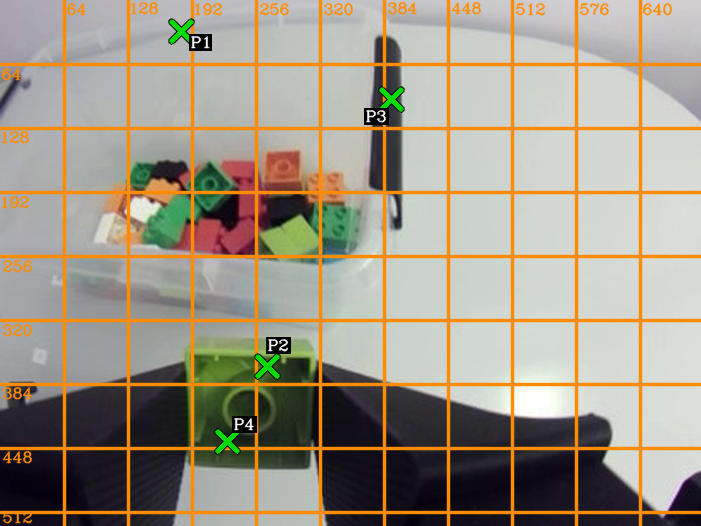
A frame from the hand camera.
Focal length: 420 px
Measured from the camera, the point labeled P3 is nineteen centimetres away.
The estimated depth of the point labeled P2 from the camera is ten centimetres.
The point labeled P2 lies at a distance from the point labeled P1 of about twenty-five centimetres.
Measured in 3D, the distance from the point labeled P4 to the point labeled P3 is sixteen centimetres.
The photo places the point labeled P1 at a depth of twenty-four centimetres.
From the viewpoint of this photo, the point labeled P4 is ten centimetres away.
